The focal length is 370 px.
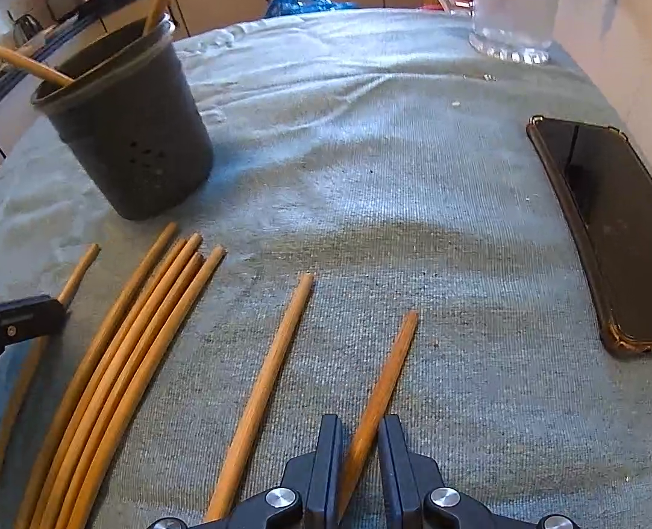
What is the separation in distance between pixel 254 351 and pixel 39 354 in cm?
14.0

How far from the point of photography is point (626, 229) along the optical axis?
0.143 metres

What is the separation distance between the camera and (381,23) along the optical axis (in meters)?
0.341

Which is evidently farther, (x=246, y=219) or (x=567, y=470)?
(x=246, y=219)

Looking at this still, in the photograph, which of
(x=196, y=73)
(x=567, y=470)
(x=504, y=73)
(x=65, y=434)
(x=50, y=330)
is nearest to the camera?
(x=567, y=470)

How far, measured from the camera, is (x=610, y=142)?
181 millimetres

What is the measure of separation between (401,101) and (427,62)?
0.074m

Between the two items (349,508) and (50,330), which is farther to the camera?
(50,330)

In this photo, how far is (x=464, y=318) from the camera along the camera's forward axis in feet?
0.455

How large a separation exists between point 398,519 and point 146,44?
0.198m

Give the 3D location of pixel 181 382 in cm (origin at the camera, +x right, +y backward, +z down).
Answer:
(-6.1, -14.0, 4.7)

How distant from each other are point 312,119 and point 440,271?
0.455 feet

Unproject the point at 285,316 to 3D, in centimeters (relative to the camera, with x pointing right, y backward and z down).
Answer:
(-1.7, -14.8, 2.1)

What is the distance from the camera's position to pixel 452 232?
164 millimetres

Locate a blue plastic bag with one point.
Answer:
(302, 2)

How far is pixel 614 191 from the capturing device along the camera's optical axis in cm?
15.8

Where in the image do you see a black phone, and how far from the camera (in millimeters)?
(622, 233), 142 millimeters

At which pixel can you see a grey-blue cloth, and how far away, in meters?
(423, 203), 0.176 meters

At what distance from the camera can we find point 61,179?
0.870 feet

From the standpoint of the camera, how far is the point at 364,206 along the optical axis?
0.588 ft
